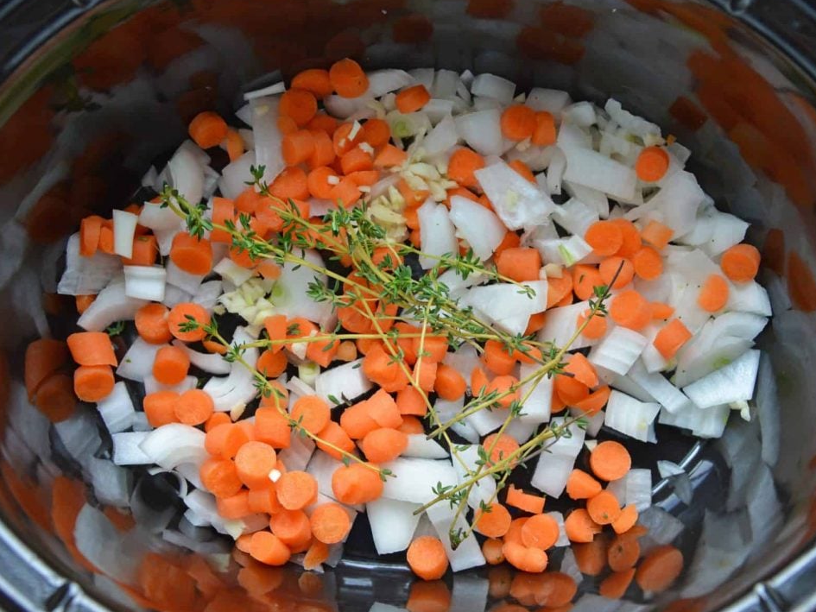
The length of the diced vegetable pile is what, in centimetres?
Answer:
approx. 23.2 centimetres
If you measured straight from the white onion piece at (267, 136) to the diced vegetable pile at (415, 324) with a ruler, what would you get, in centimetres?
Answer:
approx. 7.8 centimetres
